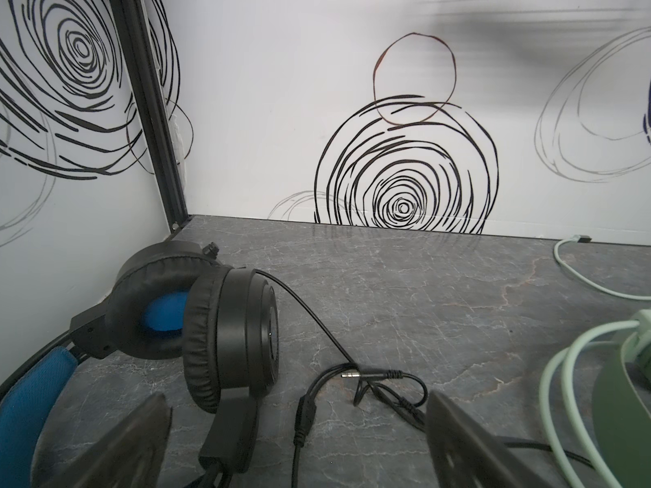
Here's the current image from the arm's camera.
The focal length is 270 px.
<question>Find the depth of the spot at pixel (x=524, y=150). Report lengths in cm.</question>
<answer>47.4 centimetres</answer>
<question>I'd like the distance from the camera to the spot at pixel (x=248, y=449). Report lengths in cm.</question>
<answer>15.9 centimetres</answer>
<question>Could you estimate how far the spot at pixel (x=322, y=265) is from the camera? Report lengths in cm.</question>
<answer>38.5 centimetres</answer>
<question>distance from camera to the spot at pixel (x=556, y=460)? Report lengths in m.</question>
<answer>0.208 metres</answer>
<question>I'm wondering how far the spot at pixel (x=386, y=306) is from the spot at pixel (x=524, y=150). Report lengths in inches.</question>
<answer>14.0 inches</answer>
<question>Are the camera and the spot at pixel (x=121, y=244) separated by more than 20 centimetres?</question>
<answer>Yes</answer>
